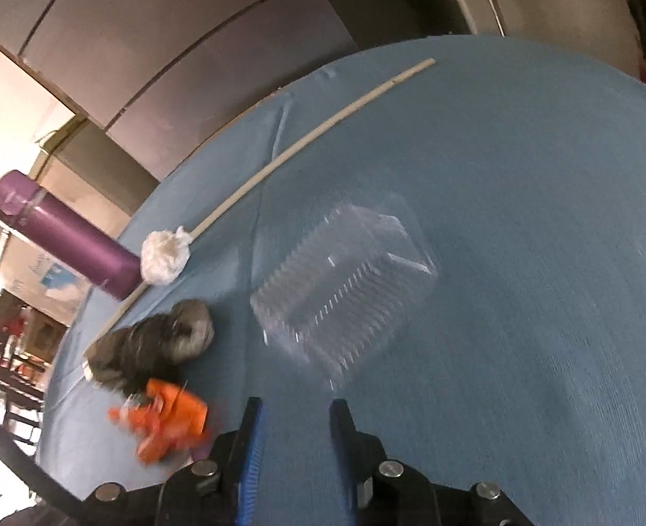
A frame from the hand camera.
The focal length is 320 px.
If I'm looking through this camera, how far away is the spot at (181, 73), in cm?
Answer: About 54.0 cm from the camera.
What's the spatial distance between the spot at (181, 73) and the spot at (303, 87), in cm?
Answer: My estimate is 28.6 cm.
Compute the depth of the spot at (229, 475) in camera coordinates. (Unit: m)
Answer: The spot at (229, 475) sits about 0.073 m away.
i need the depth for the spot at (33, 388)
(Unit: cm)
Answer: It's about 144.5 cm away.
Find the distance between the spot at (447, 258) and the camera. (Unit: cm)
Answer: Maybe 16.5 cm.
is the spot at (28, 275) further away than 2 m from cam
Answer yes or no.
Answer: No
